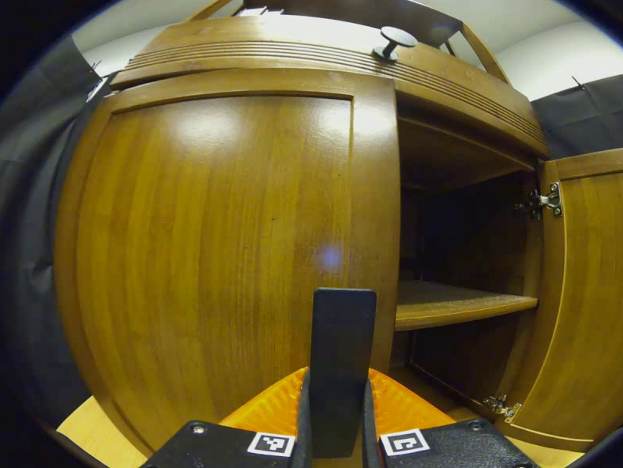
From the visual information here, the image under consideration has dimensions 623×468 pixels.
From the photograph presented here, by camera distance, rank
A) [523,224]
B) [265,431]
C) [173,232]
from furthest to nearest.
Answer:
[523,224] > [173,232] > [265,431]

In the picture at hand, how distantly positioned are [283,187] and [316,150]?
37 millimetres

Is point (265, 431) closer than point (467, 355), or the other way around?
point (265, 431)

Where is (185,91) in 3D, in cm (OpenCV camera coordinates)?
(-9.8, -12.2, 14.5)

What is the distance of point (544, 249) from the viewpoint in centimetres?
22.0

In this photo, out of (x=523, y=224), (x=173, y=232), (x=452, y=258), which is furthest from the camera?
(x=452, y=258)

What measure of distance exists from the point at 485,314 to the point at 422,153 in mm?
219

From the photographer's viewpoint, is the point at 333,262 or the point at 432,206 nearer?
the point at 333,262

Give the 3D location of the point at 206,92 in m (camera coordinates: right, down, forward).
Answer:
(-0.080, -0.119, 0.148)

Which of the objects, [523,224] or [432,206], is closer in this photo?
[523,224]

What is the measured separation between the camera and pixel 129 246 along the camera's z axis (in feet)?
0.438

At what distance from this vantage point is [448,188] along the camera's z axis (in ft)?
1.288

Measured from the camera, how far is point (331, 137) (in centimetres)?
16.3

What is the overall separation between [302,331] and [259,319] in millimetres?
29

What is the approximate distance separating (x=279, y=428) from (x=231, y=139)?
0.591 feet

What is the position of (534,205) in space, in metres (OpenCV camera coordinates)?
(0.290, -0.049, 0.233)

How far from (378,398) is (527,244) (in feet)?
1.029

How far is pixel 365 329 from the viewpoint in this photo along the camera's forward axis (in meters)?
0.117

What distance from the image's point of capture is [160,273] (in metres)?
0.136

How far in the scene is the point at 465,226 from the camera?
0.378 m

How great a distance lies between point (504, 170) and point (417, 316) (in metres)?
0.246

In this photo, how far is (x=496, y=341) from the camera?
0.903ft

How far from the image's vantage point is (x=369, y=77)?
0.168 meters
